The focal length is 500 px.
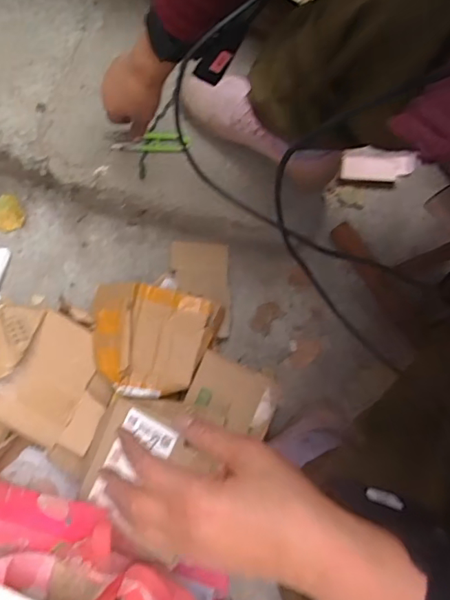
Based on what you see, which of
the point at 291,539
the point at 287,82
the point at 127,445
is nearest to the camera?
the point at 291,539

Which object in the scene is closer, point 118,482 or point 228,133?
point 118,482

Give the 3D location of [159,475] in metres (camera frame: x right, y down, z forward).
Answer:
(-0.045, 0.107, 0.328)

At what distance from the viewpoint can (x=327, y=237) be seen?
2.797 feet

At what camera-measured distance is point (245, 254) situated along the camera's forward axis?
0.836m

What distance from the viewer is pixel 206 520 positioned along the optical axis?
12.23 inches

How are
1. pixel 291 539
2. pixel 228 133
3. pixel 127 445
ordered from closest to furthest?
pixel 291 539 < pixel 127 445 < pixel 228 133

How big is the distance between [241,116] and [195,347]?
1.076 feet

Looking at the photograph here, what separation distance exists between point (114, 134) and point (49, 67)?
142 mm

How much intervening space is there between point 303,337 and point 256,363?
0.278 feet

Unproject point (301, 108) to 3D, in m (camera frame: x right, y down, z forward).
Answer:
(0.060, -0.160, 0.415)

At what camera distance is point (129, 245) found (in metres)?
0.797

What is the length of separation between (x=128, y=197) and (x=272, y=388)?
331 mm

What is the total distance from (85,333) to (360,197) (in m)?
0.501

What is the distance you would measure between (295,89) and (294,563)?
13.02 inches

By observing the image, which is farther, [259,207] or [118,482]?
[259,207]

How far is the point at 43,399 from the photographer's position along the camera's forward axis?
712mm

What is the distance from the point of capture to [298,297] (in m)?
0.851

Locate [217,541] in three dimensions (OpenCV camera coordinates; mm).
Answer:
(-8, 135, 309)

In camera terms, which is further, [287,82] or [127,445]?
[287,82]

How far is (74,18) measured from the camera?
0.676 metres

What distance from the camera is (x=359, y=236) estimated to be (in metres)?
0.875

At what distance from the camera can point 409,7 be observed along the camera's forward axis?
0.299m
